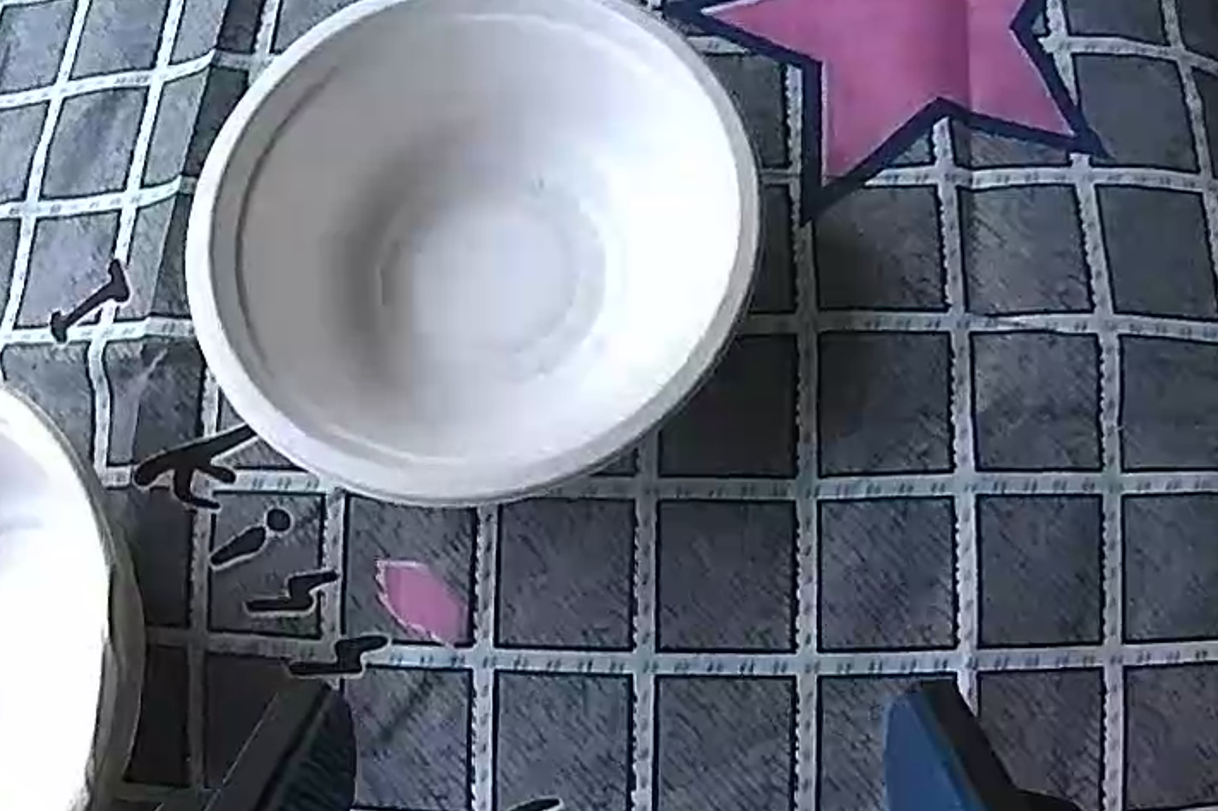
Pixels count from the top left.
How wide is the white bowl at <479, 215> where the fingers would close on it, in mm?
About 118 mm
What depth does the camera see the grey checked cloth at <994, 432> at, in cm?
About 22.7 cm
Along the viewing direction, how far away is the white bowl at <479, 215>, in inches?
About 9.8 in
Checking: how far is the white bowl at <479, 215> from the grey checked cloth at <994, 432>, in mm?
About 130 mm
